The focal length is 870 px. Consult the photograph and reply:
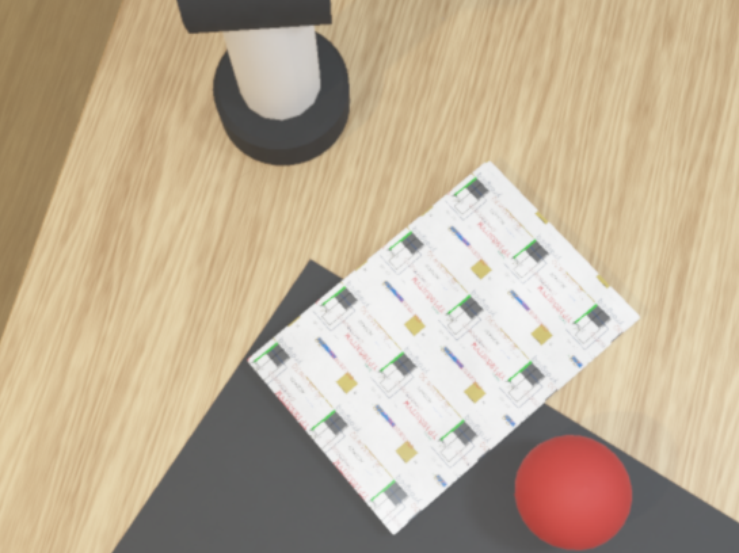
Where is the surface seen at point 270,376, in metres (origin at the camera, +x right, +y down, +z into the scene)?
(-0.061, 0.062, 0.535)

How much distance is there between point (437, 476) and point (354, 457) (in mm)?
51

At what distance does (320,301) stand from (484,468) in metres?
0.14

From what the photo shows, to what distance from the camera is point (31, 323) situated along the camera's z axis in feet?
1.83

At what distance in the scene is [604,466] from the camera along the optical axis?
18.63 inches

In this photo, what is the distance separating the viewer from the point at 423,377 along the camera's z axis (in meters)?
0.54

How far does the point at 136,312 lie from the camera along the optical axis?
1.832 ft

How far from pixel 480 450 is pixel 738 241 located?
0.22 metres

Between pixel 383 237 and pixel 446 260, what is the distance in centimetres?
4.6

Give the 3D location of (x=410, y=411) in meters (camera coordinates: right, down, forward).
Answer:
(0.025, 0.082, 0.529)

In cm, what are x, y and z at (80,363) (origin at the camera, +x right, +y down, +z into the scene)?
(-18.5, 5.6, 54.9)

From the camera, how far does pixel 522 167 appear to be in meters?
0.58

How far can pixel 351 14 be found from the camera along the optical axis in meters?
0.62

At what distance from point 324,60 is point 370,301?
0.519 feet

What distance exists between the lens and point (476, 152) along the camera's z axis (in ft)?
1.93

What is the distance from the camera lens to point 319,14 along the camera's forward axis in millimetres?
432

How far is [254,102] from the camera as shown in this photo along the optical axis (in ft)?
1.78
